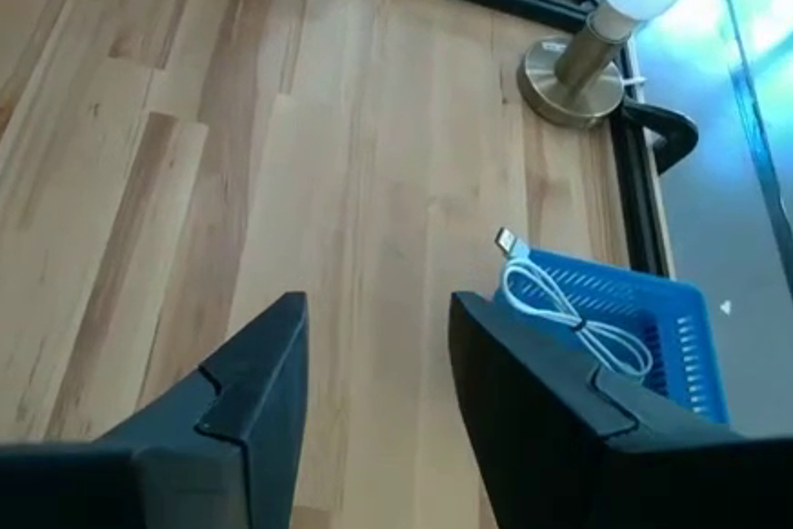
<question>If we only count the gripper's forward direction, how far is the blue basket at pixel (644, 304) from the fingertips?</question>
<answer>11.6 inches</answer>
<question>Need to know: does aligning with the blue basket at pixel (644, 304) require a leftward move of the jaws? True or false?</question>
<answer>False</answer>
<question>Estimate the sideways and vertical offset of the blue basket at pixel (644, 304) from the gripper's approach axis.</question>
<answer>Right 8.9 inches, then down 6.5 inches</answer>
